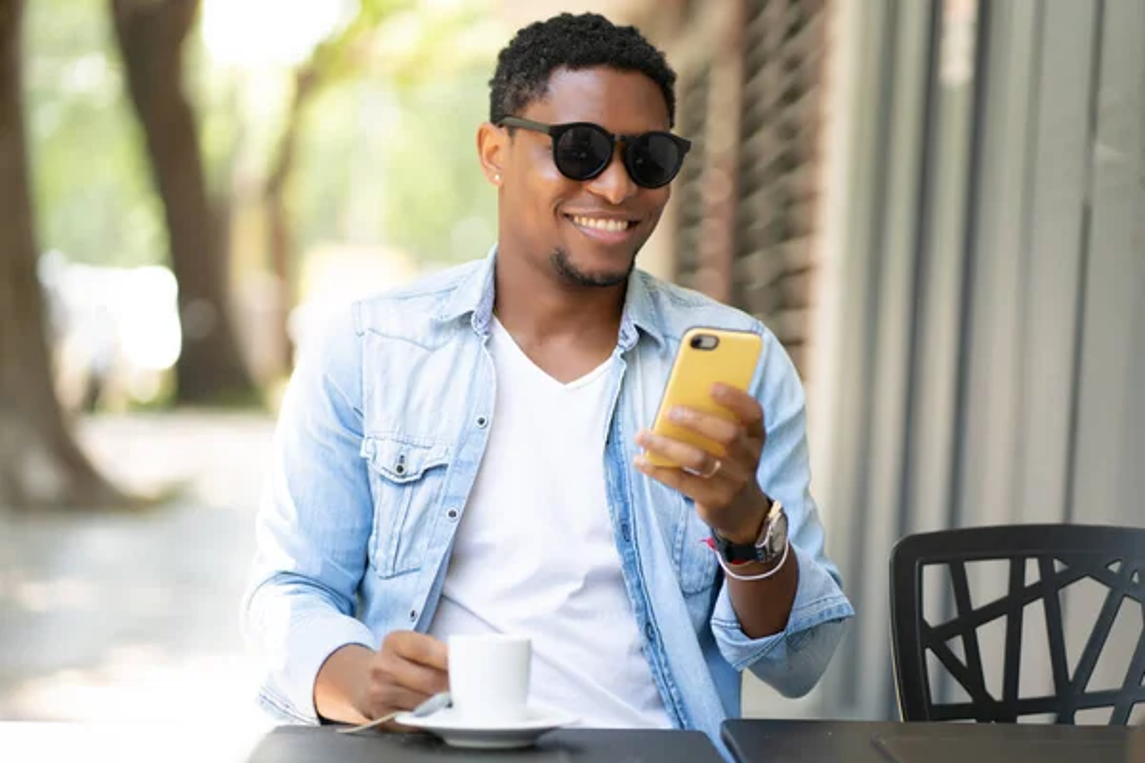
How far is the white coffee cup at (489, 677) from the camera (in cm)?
177.8
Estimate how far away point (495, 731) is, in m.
1.776
